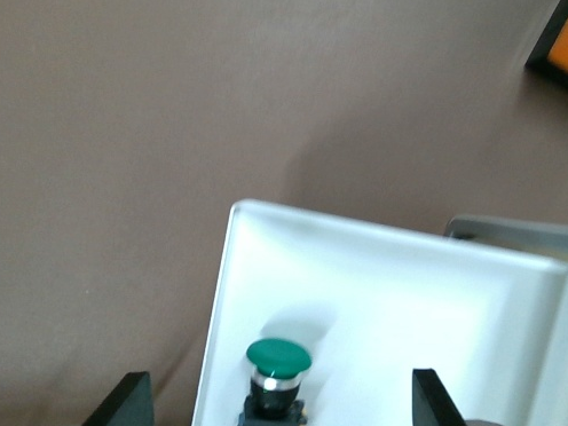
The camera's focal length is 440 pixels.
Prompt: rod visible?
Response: no

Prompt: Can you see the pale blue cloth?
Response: no

Prompt: What's the distance from my viewpoint to the green-capped button, in centimetres? Digits only. It may not be in the frame, in which case answer 'None'.
Response: 24.8

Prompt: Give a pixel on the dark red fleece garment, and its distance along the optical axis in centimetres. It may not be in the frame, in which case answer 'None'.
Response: None

